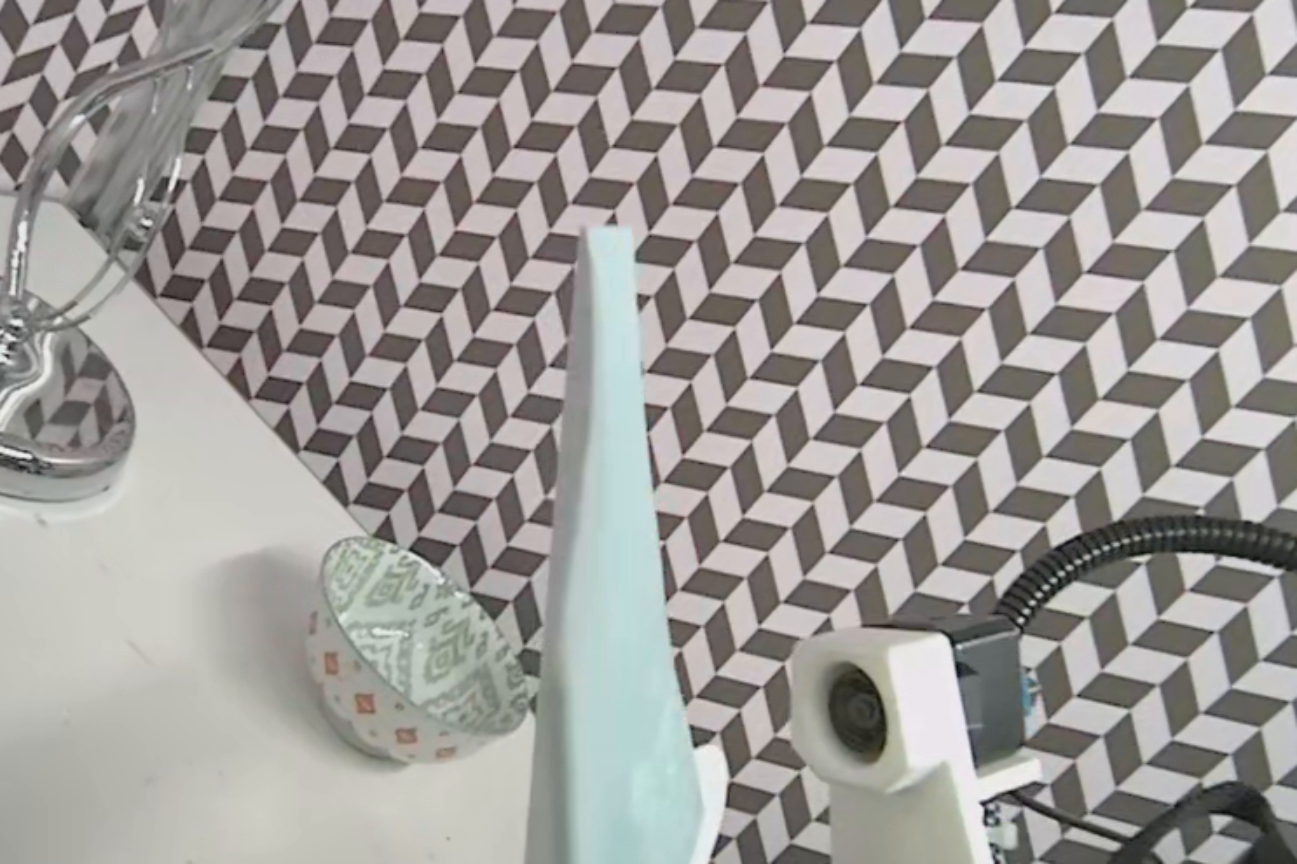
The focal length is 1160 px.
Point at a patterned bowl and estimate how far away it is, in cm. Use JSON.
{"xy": [381, 683], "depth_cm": 51.3}
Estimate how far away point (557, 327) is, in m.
0.730
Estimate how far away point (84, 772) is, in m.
0.430
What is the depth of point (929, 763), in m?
0.252
